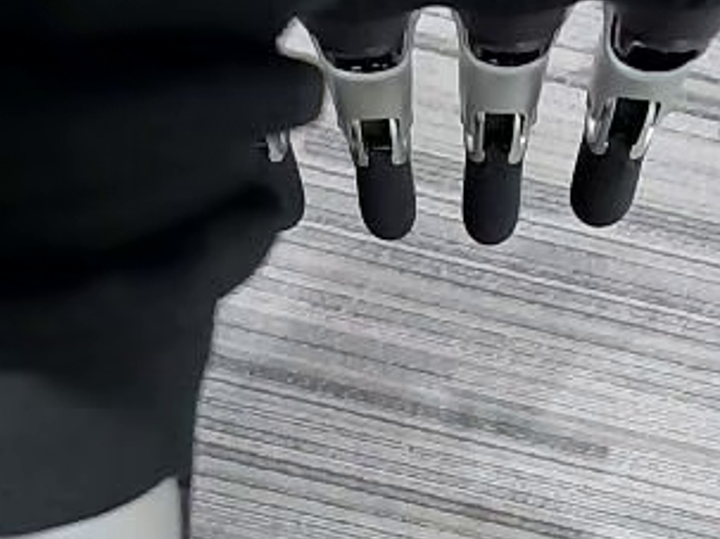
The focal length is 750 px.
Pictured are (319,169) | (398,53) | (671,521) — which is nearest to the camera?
(398,53)

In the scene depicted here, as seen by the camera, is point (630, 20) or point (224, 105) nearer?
point (224, 105)

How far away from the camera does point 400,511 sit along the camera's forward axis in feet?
1.725

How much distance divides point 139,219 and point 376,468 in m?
0.497

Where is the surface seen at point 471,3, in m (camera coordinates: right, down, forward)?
(0.013, -0.030, 0.093)

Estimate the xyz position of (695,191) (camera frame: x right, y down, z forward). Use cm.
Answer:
(28.4, -6.7, 63.1)

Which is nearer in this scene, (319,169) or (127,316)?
(127,316)

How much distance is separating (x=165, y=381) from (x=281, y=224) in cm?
2.0

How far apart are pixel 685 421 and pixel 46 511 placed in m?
0.551

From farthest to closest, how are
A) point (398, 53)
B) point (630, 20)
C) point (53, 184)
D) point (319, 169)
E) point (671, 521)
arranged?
point (319, 169) → point (671, 521) → point (398, 53) → point (630, 20) → point (53, 184)

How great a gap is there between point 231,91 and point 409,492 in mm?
498

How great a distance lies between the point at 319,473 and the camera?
53.8 cm

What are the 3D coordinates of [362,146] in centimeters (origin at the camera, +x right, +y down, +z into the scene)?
(0.1, -2.7, 17.5)

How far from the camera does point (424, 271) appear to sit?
602mm

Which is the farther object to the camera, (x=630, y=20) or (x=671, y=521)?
(x=671, y=521)

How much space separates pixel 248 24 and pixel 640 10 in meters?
0.055

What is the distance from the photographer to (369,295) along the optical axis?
1.947 ft

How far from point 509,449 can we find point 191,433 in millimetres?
476

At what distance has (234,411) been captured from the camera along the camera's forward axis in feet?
1.831

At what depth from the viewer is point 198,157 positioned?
0.221 feet

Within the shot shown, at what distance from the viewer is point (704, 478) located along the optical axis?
1.746 ft

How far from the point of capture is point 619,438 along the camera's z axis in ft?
1.791

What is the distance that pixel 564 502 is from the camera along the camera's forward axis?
527mm
